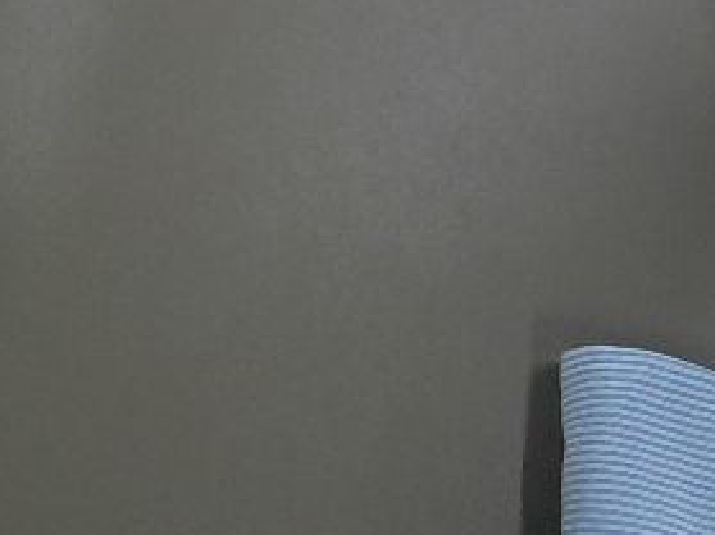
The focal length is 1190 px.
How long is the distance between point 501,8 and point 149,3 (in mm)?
119

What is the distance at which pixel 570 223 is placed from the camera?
37.3 cm

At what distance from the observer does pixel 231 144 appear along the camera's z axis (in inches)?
13.05

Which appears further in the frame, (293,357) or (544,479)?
(544,479)

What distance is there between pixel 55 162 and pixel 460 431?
0.430ft

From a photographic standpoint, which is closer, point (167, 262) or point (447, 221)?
point (167, 262)

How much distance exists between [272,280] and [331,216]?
0.028m

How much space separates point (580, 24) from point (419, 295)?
0.399 feet

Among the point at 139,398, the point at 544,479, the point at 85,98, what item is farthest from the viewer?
the point at 544,479

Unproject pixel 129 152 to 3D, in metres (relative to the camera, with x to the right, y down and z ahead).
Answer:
(-0.061, -0.031, 0.316)

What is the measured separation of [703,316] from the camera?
1.258 ft

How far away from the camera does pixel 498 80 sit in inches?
14.98

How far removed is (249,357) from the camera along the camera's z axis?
0.312 m

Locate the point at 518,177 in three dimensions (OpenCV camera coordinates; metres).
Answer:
(0.048, -0.027, 0.371)

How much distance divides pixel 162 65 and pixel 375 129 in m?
0.066

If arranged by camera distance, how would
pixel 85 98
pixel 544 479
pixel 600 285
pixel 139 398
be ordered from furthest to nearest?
pixel 600 285, pixel 544 479, pixel 85 98, pixel 139 398

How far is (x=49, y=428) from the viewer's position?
0.928ft

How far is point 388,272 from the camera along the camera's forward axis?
1.114 ft

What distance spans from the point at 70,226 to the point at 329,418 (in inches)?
3.32

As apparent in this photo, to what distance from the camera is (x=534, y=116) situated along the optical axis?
38.2 cm

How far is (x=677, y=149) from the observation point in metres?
0.402

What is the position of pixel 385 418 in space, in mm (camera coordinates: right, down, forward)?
(7, 40, 324)

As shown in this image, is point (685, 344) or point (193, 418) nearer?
point (193, 418)
